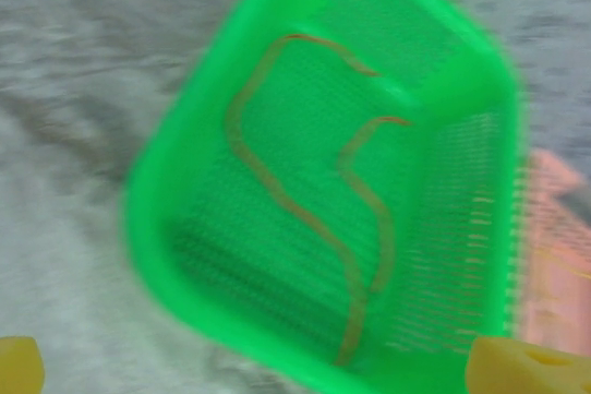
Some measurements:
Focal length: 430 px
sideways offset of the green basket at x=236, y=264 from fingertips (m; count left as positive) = 0.012
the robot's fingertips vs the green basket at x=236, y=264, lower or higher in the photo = lower
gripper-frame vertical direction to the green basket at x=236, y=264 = down
